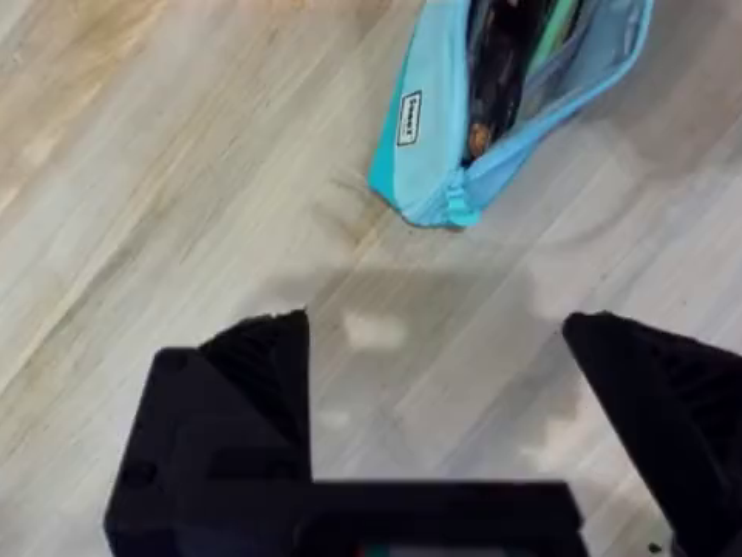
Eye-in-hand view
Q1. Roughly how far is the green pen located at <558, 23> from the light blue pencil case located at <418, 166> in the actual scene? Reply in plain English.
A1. Straight line: 0.13 m.

